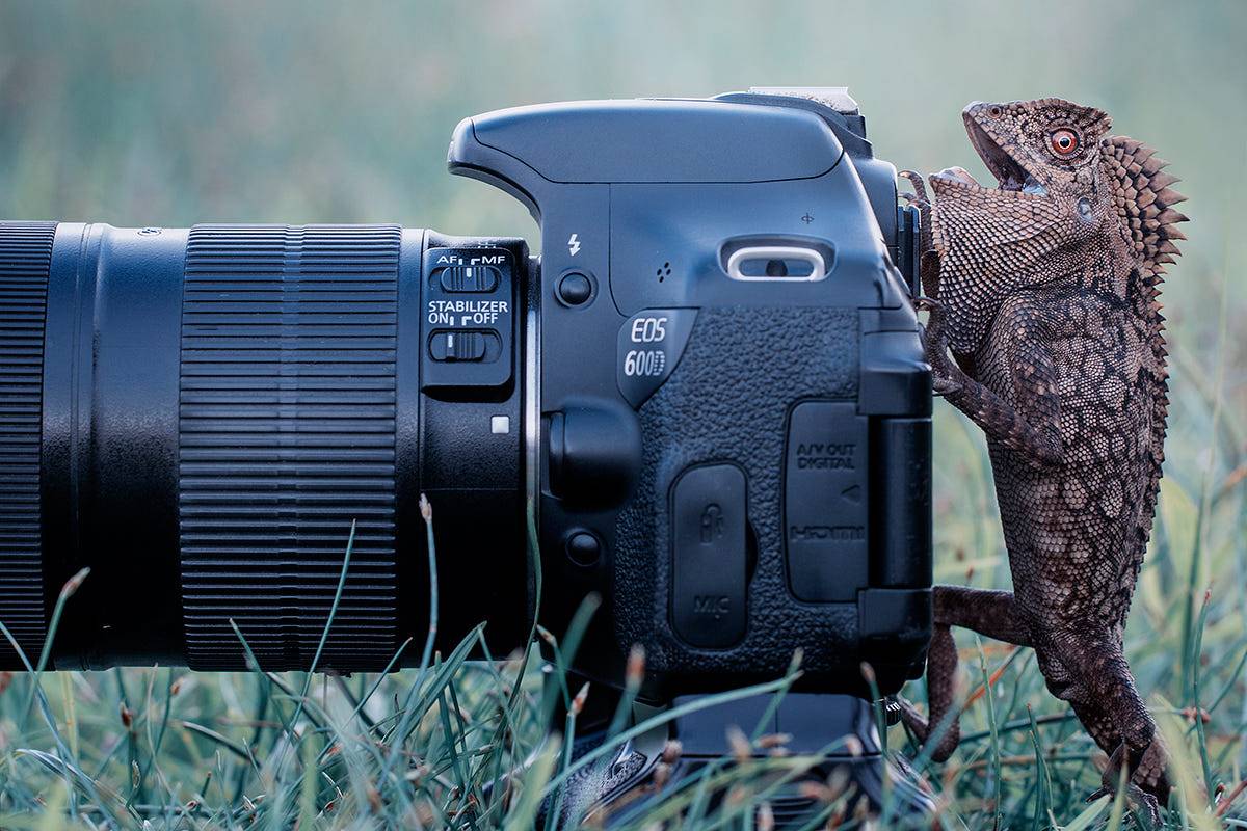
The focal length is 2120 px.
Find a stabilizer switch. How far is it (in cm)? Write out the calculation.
Position in the image: (468, 318)
Edge pixels: (467, 386), (470, 248)
Size in pixels = sqrt((470 - 467)**2 + (386 - 248)**2) = 138 px
Physical size ~ 2.2 cm
Distance from the camera = focal length * physical size / size in pixels = 2120 * 2.2 / 138 = 33.8 cm
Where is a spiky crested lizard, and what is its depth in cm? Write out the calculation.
Position in the image: (1058, 398)
Edge pixels: (1042, 99), (1108, 786)
Size in pixels = sqrt((1108 - 1042)**2 + (786 - 99)**2) = 690 px
Physical size ~ 12.5 cm
Distance from the camera = focal length * physical size / size in pixels = 2120 * 12.5 / 690 = 38.4 cm
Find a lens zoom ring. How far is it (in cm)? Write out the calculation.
Position in the image: (287, 443)
Edge pixels: (287, 667), (291, 230)
Size in pixels = sqrt((291 - 287)**2 + (667 - 230)**2) = 437 px
Physical size ~ 7.0 cm
Distance from the camera = focal length * physical size / size in pixels = 2120 * 7.0 / 437 = 34.0 cm
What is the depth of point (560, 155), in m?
0.33
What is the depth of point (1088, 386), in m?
0.38
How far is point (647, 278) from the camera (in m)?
0.33
